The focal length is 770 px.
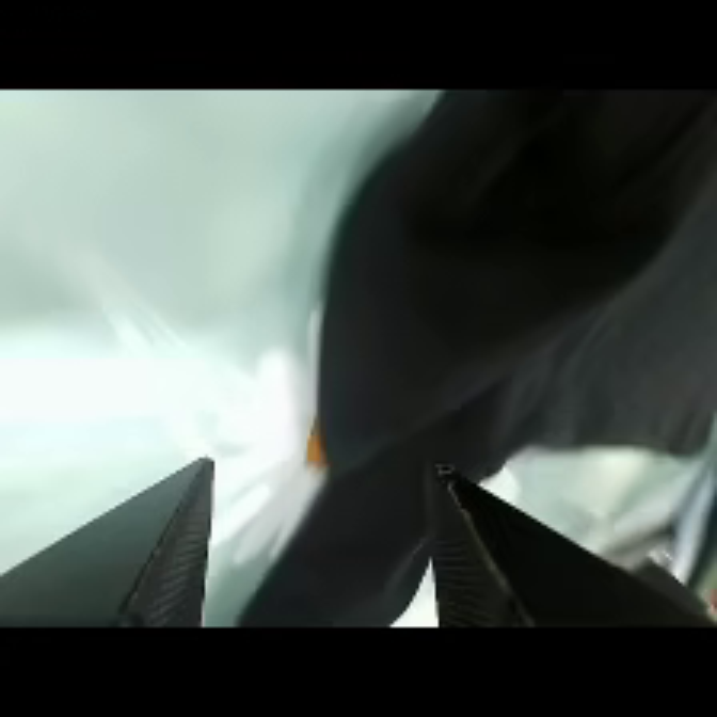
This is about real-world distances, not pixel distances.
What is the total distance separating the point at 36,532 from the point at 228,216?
0.314ft

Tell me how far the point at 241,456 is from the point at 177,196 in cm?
9.3

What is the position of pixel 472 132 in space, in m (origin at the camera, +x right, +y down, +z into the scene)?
(0.041, -0.071, 0.228)

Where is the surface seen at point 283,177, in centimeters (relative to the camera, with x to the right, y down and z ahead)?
(-1.3, -4.8, 18.9)

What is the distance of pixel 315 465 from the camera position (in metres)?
0.269

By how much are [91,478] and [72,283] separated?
5.9 cm

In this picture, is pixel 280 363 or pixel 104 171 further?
pixel 280 363

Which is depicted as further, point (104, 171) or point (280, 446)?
point (280, 446)

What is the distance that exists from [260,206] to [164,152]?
0.106ft

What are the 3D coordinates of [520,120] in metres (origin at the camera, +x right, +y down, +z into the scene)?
(0.058, -0.079, 0.240)

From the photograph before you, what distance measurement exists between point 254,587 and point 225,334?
0.407 feet

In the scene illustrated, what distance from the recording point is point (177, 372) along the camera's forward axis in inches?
7.92

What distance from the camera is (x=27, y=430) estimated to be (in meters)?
0.179

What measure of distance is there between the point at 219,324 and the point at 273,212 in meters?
0.033

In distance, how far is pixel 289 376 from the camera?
9.14 inches

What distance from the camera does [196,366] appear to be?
204 millimetres

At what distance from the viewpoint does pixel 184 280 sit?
0.186m

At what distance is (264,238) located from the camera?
19.6 centimetres

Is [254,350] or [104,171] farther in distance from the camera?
[254,350]

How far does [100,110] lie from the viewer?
15.0cm

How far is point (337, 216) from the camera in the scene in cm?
21.0
